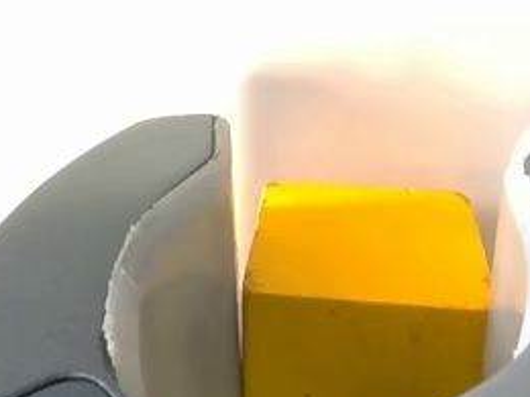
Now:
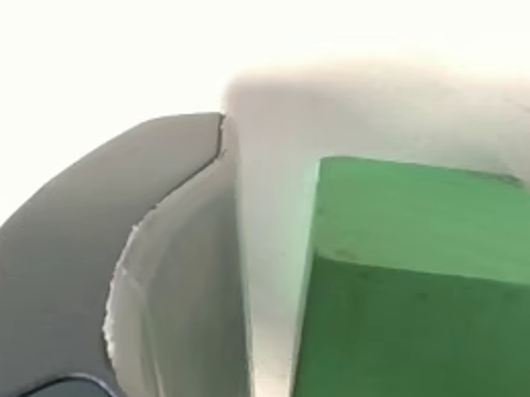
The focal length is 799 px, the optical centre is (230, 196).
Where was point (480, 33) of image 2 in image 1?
out of view
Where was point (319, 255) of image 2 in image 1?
moved
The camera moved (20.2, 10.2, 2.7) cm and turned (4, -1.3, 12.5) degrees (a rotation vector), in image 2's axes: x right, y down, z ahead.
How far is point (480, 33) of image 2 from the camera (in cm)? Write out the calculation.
Same point in image 1: out of view, so can't triangulate
Estimated depth ~ 14.5 cm
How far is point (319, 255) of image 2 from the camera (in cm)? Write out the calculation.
Same point in image 1: it moved, so can't triangulate
Estimated depth ~ 12.6 cm
